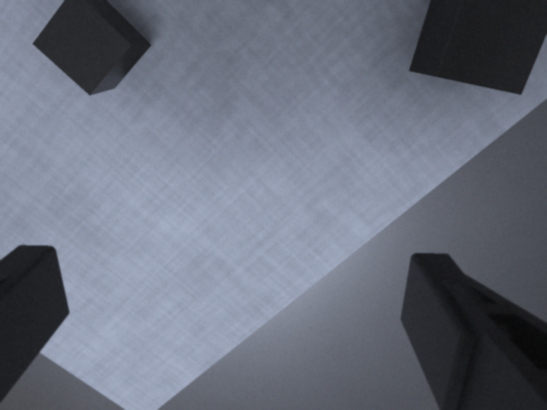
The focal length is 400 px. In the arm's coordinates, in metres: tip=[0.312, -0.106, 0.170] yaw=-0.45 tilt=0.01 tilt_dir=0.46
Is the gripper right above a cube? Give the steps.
Cube: pixel (91, 43)
Where the gripper would land: (254, 167)
Offset right in the picture ≈ -0.058 m
Offset up in the picture ≈ 0.054 m
Picture right, in the arm's axes = (cos(yaw), sin(yaw)) = (cos(-0.45), sin(-0.45)) = (0.900, -0.435)
Picture up, in the arm's axes = (-sin(yaw), cos(yaw)) = (0.435, 0.900)
Move = offset right × picture right + offset up × picture up = -0.058 × (0.900, -0.435) + 0.054 × (0.435, 0.900) = (-0.029, 0.074) m
Goal = tip + move = (0.312, -0.106) + (-0.029, 0.074) = (0.283, -0.032) m
Distance to move = √((-0.029)² + 0.074²) = 0.079 m
Lined up (within 0.02 m)? 0.079 ≥ 0.02, so no
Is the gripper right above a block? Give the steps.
Block: pixel (482, 42)
Where the gripper would land: (254, 167)
Offset right in the picture ≈ 0.082 m
Offset up in the picture ≈ 0.056 m
Picture right, in the arm's axes = (cos(yaw), sin(yaw)) = (cos(-0.45), sin(-0.45)) = (0.900, -0.435)
Picture up, in the arm's axes = (-sin(yaw), cos(yaw)) = (0.435, 0.900)
Move = offset right × picture right + offset up × picture up = 0.082 × (0.900, -0.435) + 0.056 × (0.435, 0.900) = (0.098, 0.015) m
Goal = tip + move = (0.312, -0.106) + (0.098, 0.015) = (0.410, -0.091) m
Distance to move = √(0.098² + 0.015²) = 0.099 m
Lined up (within 0.02 m)? 0.099 ≥ 0.02, so no
